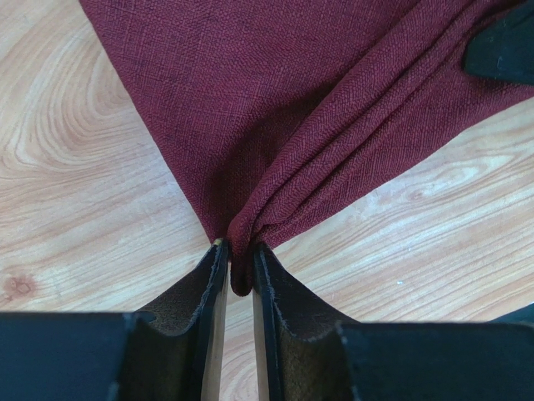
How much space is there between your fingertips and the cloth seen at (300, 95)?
6.7 cm

